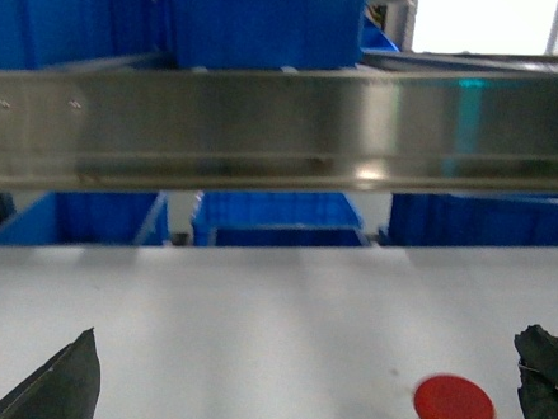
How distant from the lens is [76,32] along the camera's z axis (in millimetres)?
670

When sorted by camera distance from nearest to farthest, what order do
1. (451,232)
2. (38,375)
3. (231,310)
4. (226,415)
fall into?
(38,375) → (226,415) → (231,310) → (451,232)

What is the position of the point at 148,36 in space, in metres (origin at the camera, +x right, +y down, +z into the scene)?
(-0.225, -0.297, 0.895)

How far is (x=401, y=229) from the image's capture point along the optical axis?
885 mm

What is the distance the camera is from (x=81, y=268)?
45.3cm

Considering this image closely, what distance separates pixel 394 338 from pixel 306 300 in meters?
0.077

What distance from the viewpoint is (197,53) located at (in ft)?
2.902

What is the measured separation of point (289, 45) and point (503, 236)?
46.8 cm

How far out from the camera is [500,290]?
1.461 feet

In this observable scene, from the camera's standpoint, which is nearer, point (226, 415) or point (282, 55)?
point (226, 415)

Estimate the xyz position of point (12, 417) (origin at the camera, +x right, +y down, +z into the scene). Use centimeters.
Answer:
(-4.0, 3.1, 7.3)

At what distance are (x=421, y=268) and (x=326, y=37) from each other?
543mm

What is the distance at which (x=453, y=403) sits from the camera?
9.27 inches

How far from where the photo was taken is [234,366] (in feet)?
1.157

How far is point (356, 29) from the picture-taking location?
0.857 metres

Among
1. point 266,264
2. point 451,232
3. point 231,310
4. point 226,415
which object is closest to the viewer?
point 226,415

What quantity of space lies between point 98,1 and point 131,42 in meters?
0.115

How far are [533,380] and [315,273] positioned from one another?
0.364m

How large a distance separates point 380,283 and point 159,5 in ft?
2.198

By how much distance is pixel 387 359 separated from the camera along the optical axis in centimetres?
36.4

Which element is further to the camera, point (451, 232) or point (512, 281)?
point (451, 232)

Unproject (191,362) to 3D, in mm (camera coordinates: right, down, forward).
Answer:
(-62, 108, 354)
